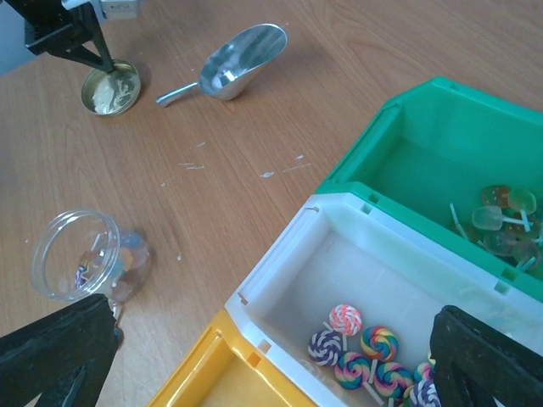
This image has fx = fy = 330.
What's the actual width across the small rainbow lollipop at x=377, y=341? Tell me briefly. I'd put it at 2.8 cm.
